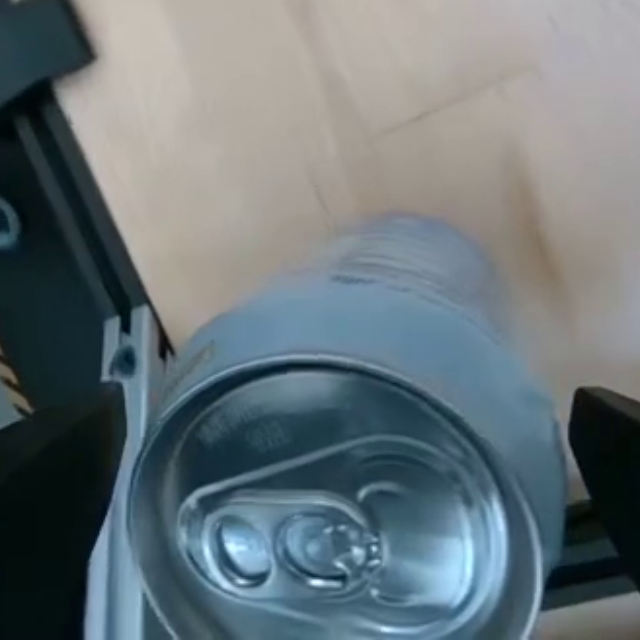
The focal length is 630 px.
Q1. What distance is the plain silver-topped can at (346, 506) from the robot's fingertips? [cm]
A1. 1.9

